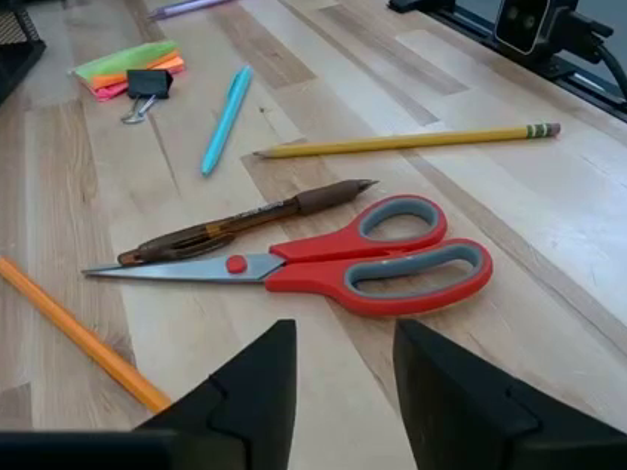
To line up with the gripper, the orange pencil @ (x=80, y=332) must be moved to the right in this image.
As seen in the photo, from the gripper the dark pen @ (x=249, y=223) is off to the left.
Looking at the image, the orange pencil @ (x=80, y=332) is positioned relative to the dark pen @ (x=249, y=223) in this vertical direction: down.
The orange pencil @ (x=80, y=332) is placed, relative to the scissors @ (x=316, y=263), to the left in this shot.
